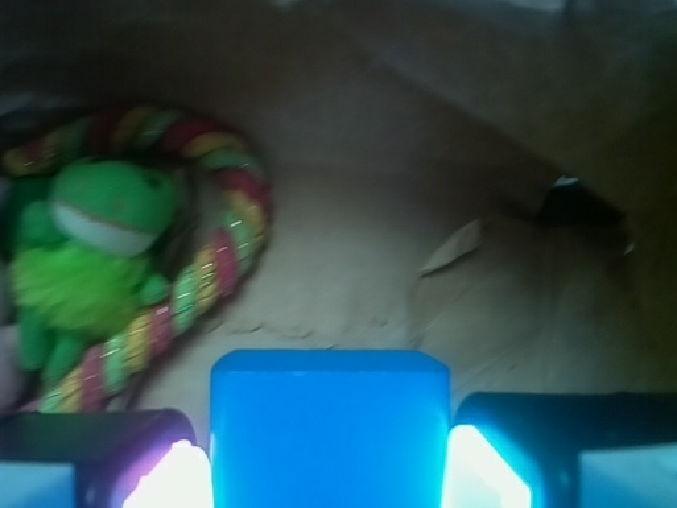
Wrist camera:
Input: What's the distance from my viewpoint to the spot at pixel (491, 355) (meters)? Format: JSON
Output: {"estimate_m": 0.18}
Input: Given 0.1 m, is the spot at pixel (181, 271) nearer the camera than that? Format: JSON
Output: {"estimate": false}
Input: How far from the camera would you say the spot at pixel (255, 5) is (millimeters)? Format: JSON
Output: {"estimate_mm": 138}
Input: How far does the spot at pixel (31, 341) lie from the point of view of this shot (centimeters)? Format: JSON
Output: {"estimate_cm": 14}
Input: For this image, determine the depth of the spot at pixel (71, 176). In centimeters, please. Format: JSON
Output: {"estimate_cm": 13}
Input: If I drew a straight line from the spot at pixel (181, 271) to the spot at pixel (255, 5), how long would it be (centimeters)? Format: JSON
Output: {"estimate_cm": 10}
